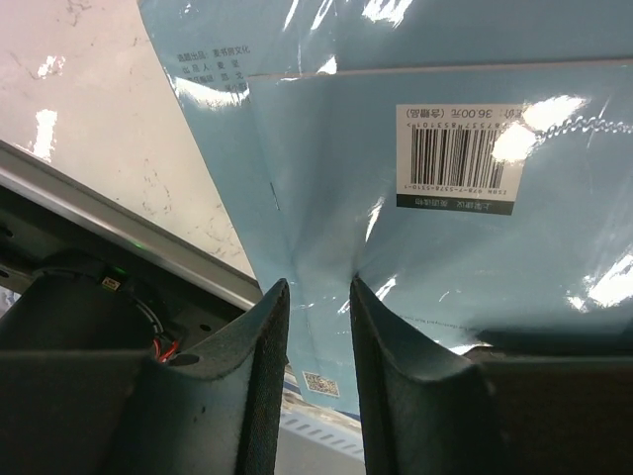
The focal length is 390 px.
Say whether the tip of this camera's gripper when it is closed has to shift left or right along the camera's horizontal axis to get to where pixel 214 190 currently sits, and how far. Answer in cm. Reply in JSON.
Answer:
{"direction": "left", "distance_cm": 4.1}

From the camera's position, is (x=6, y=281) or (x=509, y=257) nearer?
(x=509, y=257)

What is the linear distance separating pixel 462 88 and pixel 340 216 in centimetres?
5.7

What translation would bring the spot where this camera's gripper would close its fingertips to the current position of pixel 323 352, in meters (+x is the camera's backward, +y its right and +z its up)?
(-0.047, 0.002, -0.039)

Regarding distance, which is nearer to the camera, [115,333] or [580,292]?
[580,292]

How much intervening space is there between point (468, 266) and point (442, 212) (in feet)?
0.084

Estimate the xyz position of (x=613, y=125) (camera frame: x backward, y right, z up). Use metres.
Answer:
(-0.097, 0.074, 0.029)

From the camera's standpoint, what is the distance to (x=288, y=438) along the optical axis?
31.9 centimetres

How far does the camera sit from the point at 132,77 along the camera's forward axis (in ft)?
0.407

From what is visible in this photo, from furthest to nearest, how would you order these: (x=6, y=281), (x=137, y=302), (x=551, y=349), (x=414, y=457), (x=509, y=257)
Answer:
1. (x=6, y=281)
2. (x=137, y=302)
3. (x=551, y=349)
4. (x=509, y=257)
5. (x=414, y=457)

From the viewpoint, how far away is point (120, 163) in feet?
0.492

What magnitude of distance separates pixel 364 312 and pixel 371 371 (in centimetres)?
2.5

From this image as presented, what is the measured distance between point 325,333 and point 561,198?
0.377 feet

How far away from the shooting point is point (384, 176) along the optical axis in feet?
0.405

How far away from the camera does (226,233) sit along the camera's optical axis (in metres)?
0.167

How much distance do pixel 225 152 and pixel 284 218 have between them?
31 mm

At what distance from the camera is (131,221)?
0.175m

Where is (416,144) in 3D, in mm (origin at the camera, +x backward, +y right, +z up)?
(-114, 28, 28)

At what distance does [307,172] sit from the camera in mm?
127

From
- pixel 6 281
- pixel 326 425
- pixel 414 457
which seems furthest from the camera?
pixel 326 425

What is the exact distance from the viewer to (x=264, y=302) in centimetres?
11.9

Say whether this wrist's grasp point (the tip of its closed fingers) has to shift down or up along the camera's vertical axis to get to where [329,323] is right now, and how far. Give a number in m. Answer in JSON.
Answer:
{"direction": "down", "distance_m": 0.020}

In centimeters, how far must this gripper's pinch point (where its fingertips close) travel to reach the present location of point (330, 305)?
2.4

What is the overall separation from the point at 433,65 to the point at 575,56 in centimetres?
3.2

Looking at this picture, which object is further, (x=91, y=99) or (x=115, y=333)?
(x=115, y=333)

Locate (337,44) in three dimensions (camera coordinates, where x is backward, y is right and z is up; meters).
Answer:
(-0.100, 0.004, 0.051)

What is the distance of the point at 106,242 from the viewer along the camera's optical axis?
0.181m
